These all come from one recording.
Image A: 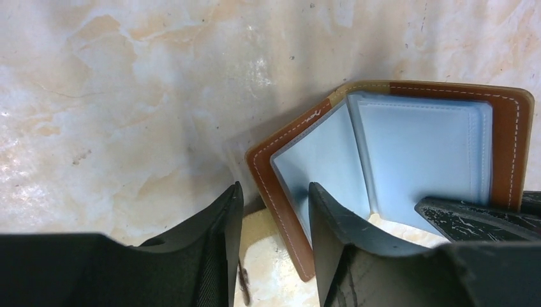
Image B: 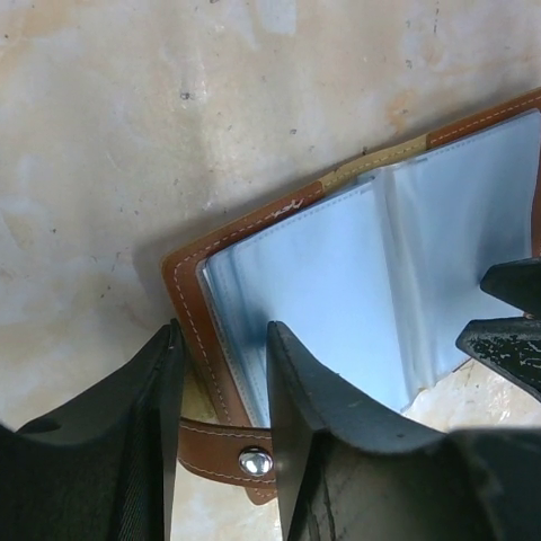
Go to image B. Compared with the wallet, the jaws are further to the left in the image.
